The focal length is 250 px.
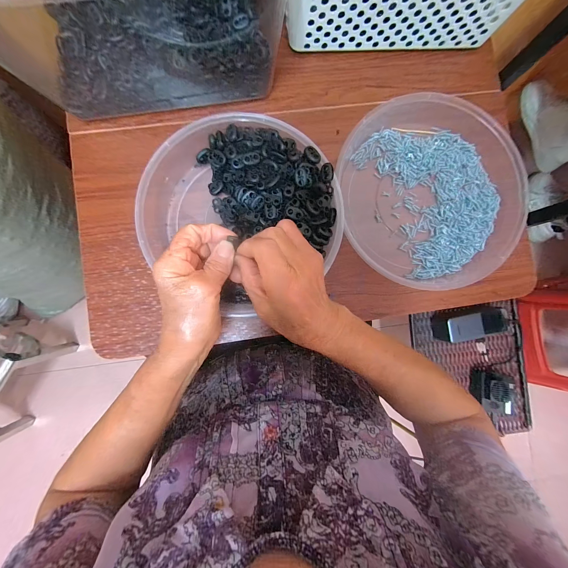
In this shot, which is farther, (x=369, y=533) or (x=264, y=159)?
(x=264, y=159)

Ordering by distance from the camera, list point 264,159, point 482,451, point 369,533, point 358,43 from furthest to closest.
1. point 358,43
2. point 264,159
3. point 482,451
4. point 369,533

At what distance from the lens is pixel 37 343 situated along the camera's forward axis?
77.0cm

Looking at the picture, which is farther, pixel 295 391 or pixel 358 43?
pixel 358 43

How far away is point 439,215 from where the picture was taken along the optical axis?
1.069 ft

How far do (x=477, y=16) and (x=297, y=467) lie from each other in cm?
53.3

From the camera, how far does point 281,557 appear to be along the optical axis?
0.508 ft

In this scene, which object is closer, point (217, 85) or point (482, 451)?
point (482, 451)

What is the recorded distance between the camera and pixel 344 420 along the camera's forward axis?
0.244 metres

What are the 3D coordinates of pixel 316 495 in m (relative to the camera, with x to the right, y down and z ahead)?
(0.024, 0.154, 0.179)

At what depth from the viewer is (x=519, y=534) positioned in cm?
16.2

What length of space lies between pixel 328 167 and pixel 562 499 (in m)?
1.932

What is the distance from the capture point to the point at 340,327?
0.232 meters

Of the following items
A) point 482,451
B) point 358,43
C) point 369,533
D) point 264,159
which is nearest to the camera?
point 369,533

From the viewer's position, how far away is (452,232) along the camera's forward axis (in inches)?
12.72

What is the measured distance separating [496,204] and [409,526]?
1.206 feet

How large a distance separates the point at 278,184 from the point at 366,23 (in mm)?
225

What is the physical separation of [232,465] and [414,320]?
1.566ft

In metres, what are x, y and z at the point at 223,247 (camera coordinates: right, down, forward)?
(-0.056, -0.034, 0.230)

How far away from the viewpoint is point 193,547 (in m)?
0.155

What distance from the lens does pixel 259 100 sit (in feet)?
1.057

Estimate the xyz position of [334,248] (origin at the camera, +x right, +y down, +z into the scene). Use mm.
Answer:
(58, -41, 282)

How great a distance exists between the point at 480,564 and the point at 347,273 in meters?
0.253
